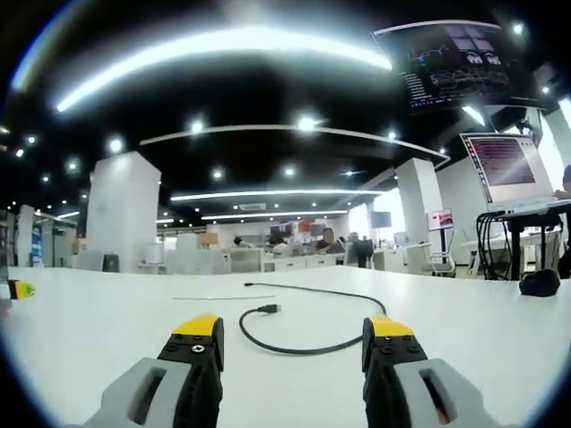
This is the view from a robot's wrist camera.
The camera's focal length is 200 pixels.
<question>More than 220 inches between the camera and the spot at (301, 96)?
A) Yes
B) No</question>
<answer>B)</answer>
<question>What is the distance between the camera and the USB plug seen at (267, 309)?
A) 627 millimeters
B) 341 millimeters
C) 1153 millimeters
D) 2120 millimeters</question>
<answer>B)</answer>
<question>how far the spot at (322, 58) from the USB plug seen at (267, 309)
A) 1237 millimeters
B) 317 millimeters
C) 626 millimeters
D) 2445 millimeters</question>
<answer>D)</answer>
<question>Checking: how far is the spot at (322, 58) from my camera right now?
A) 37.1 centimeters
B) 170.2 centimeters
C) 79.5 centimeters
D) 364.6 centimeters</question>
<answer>B)</answer>
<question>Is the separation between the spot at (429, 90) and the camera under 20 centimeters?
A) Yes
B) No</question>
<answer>B)</answer>
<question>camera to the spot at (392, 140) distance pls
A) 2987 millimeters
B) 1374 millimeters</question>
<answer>A)</answer>
